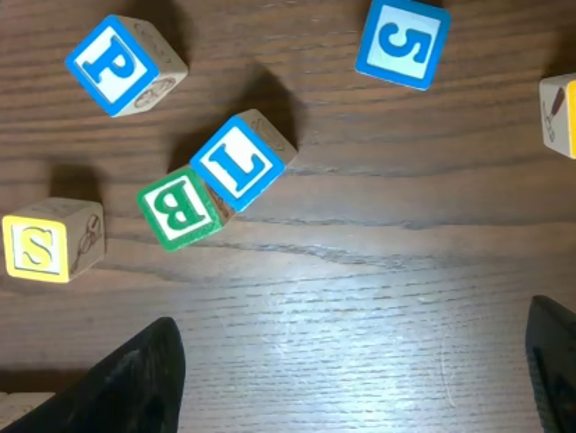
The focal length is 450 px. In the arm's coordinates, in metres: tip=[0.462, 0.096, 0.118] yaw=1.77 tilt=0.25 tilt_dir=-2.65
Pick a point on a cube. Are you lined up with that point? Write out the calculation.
Cube: at (126, 64)
Going straight down, the gripper lands at: (360, 204)
Offset right in the picture ≈ -0.093 m
Offset up in the picture ≈ 0.063 m
Picture right, in the arm's axes = (cos(yaw), sin(yaw)) = (cos(1.77), sin(1.77)) = (-0.198, 0.980)
Picture up, in the arm's axes = (-sin(yaw), cos(yaw)) = (-0.980, -0.198)
Move = offset right × picture right + offset up × picture up = -0.093 × (-0.198, 0.980) + 0.063 × (-0.980, -0.198) = (-0.043, -0.104) m
Target = tip + move = (0.462, 0.096) + (-0.043, -0.104) = (0.419, -0.008) m
Length of the move = √((-0.043)² + (-0.104)²) = 0.113 m
Lined up (within 0.02 m)? 0.113 ≥ 0.02, so no
